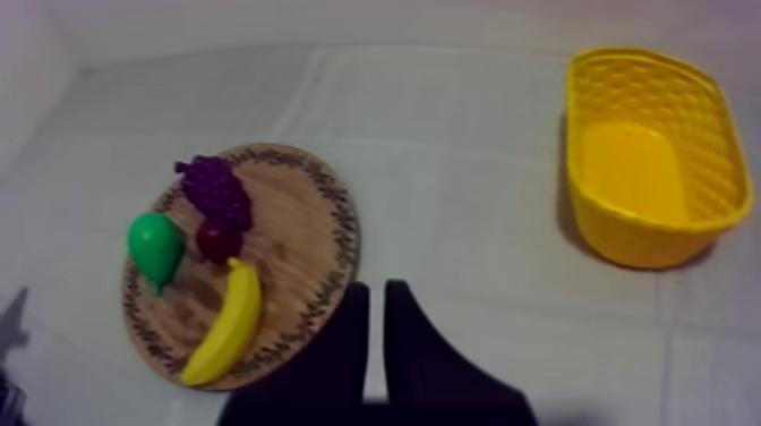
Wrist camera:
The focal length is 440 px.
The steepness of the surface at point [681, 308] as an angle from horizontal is 0°.
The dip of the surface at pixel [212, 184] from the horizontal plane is 18°.
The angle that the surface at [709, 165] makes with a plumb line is 14°.
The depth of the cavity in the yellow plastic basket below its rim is 100 millimeters.
